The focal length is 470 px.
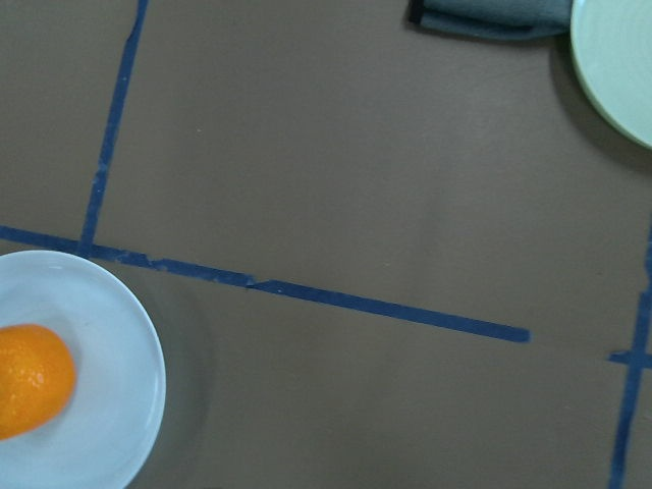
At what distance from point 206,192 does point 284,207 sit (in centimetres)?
5.9

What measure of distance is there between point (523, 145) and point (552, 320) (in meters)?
0.125

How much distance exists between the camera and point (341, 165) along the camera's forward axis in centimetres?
34.2

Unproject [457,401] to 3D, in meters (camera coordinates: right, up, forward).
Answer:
(0.090, -0.109, 0.324)

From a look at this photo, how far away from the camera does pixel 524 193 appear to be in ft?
1.094

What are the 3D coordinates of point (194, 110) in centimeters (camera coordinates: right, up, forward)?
(-9.9, 9.9, 35.1)

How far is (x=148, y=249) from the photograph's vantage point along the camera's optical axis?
0.344 meters

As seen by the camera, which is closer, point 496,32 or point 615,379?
point 615,379

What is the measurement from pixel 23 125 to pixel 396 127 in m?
0.281

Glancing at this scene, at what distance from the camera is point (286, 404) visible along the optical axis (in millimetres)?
330

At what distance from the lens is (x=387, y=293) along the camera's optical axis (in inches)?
13.09

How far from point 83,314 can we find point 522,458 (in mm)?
323

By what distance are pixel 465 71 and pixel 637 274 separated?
0.187 metres

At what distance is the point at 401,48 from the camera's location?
347 millimetres

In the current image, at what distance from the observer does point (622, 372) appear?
320 mm

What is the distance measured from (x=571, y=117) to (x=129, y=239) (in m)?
0.330

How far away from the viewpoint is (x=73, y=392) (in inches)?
13.20

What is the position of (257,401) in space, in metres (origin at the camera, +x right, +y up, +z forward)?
(-0.049, -0.112, 0.331)

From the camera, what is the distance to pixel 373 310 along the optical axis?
332 millimetres
